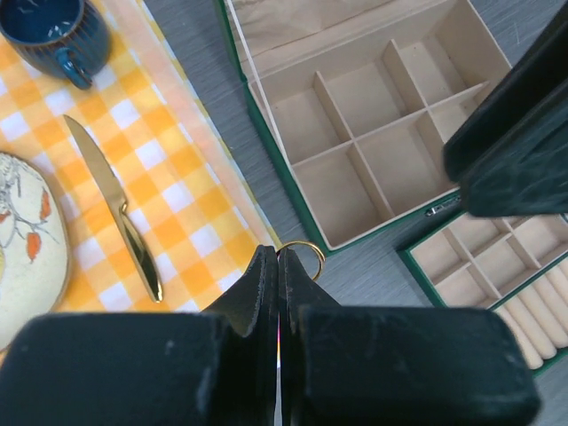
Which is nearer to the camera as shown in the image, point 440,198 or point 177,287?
point 440,198

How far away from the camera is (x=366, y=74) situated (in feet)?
1.209

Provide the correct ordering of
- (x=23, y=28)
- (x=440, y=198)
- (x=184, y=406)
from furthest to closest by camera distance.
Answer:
(x=23, y=28)
(x=440, y=198)
(x=184, y=406)

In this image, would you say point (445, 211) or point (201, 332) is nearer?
point (201, 332)

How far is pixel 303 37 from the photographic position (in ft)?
1.030

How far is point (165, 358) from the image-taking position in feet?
0.101

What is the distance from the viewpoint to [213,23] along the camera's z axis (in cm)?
38.1

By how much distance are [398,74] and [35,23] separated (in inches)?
14.36

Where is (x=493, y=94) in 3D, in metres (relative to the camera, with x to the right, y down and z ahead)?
(0.069, -0.040, 0.114)

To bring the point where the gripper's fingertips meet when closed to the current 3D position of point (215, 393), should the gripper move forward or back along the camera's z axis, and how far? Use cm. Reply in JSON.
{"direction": "back", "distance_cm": 11.4}

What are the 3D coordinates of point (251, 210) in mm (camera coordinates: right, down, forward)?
(-32, -4, 342)

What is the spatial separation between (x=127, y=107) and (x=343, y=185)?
0.772 feet

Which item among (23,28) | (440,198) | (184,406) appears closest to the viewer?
(184,406)

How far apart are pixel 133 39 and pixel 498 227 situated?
42.7 centimetres

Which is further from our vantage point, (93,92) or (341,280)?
(93,92)

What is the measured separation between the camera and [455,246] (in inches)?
13.39

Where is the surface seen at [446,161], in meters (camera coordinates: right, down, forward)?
(0.058, -0.019, 0.124)

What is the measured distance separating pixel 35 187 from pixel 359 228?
314mm

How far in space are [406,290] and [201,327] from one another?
33.5 centimetres

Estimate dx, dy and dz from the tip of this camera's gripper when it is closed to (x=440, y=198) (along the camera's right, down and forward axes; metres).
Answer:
(0.135, -0.032, 0.143)

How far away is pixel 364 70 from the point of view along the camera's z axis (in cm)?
36.9

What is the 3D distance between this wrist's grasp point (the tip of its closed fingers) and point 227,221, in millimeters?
197

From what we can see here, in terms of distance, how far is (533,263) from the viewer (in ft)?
1.059

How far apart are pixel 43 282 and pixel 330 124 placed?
314 millimetres

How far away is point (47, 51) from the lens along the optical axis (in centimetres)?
31.1

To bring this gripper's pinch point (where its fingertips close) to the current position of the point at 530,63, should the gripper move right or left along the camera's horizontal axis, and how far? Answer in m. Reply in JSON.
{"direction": "right", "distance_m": 0.079}

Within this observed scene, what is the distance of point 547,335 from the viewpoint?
31.6cm
